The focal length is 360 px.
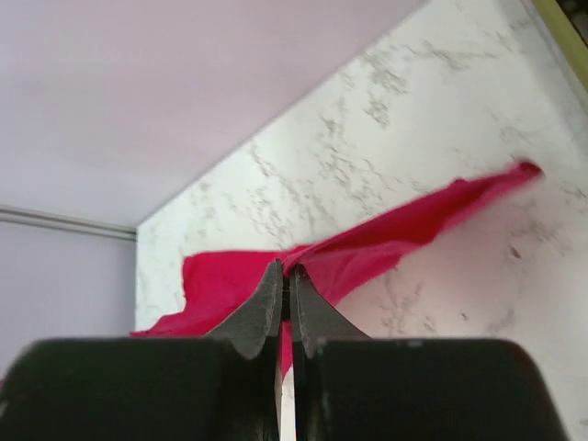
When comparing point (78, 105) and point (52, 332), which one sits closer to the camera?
point (78, 105)

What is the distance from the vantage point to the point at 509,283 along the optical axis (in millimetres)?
341

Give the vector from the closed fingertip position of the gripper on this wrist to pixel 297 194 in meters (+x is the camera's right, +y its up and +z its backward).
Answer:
(0.009, 0.063, -0.416)

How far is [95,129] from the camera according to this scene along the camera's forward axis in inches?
23.71

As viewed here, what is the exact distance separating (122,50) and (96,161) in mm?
283

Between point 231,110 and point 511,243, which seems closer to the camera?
point 511,243

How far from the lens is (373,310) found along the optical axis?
0.435 meters

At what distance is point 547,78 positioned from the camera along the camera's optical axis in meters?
0.352

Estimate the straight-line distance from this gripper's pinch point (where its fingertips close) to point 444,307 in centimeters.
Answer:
29.0

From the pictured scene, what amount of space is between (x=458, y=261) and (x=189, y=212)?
57.7cm

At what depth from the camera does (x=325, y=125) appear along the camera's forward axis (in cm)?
55.1

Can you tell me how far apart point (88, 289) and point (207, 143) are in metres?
0.498

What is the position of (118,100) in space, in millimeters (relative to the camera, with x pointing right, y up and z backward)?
(-269, 187, -552)

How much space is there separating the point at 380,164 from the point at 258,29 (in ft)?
0.793

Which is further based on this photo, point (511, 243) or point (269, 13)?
point (269, 13)

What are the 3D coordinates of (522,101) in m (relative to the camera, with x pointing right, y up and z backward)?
(0.235, 0.123, -0.364)

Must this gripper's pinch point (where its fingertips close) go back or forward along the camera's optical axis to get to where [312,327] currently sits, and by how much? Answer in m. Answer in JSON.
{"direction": "back", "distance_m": 0.066}

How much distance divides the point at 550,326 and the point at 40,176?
842 mm

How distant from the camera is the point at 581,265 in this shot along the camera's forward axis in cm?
30.7

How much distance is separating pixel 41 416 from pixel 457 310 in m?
0.397

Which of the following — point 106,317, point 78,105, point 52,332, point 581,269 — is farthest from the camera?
point 106,317

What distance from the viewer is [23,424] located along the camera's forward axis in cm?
3.0

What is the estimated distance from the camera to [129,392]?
0.031 metres

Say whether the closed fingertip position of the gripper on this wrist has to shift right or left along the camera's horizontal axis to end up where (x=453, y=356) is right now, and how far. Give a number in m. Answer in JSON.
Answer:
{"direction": "right", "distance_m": 0.017}

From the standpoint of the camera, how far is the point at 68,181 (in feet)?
2.402

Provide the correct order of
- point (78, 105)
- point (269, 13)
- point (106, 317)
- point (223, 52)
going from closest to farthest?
point (269, 13) < point (223, 52) < point (78, 105) < point (106, 317)

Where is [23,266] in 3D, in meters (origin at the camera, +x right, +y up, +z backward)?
(-0.597, -0.101, -0.788)
